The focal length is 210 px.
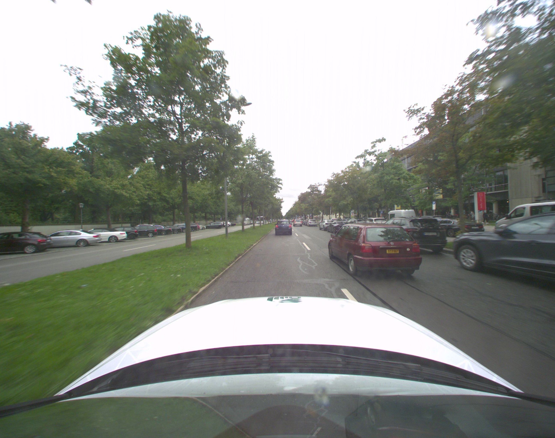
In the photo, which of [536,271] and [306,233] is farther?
[306,233]

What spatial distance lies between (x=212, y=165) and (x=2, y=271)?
9080 mm

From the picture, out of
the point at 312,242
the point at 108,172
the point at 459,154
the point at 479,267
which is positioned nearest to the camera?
the point at 479,267

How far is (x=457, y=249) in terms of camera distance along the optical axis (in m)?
6.45

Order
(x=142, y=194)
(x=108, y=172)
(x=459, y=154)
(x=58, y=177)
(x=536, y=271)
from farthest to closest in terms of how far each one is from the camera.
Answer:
(x=142, y=194) → (x=108, y=172) → (x=58, y=177) → (x=459, y=154) → (x=536, y=271)

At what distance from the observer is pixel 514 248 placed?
4.83 meters

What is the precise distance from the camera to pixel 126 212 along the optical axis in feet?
123

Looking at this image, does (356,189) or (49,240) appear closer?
(49,240)

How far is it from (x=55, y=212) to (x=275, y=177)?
39.5m

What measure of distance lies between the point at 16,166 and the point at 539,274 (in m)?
28.7

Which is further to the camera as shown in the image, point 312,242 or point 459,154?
point 312,242

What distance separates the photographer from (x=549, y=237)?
4.21m

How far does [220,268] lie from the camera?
5982mm

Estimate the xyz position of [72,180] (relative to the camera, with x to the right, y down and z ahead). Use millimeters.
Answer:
(-17498, -3075, 17421)

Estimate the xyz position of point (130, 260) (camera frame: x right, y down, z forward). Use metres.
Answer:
(-5.41, 1.51, 7.44)

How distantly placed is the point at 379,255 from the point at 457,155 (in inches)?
327

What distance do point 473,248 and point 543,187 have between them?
34.1 meters

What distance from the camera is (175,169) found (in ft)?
27.9

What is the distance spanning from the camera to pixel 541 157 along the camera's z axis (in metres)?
6.55

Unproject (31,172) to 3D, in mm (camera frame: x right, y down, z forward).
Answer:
(-18965, -3383, 15778)

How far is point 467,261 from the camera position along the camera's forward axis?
239 inches

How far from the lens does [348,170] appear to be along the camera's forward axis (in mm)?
22230

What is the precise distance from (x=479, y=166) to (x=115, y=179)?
32.9 m
